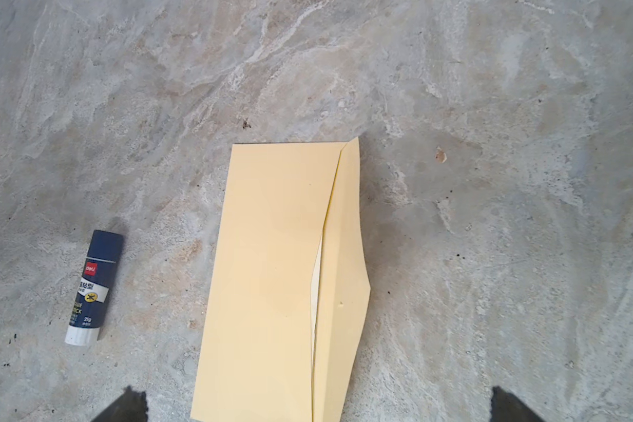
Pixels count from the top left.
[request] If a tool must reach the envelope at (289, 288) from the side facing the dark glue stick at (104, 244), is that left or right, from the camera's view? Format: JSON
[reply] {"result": "left"}
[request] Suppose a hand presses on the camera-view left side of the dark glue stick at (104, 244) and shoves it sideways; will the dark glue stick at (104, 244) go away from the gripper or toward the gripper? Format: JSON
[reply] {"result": "toward the gripper"}
